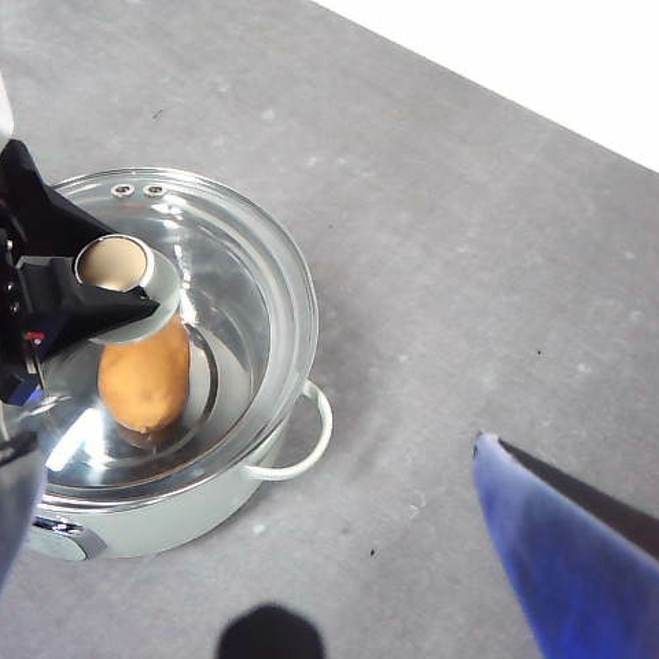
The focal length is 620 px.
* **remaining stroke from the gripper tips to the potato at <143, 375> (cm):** 26
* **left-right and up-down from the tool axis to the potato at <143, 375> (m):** 0.08 to the left / 0.11 down
